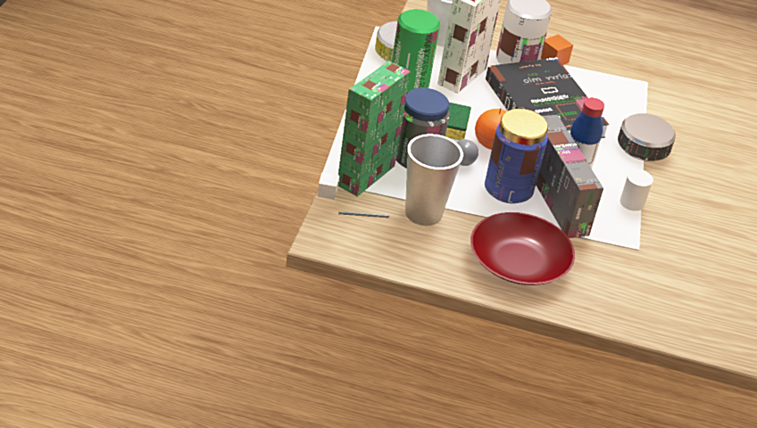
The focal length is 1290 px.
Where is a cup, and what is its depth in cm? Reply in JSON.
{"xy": [430, 176], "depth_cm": 173.4}
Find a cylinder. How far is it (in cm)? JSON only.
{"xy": [636, 190], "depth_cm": 185.9}
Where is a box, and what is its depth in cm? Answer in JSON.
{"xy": [372, 127], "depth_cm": 176.7}
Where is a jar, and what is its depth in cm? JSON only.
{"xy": [516, 156], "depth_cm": 179.9}
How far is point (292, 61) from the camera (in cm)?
325.8
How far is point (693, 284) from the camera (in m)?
1.781
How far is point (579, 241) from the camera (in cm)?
182.2
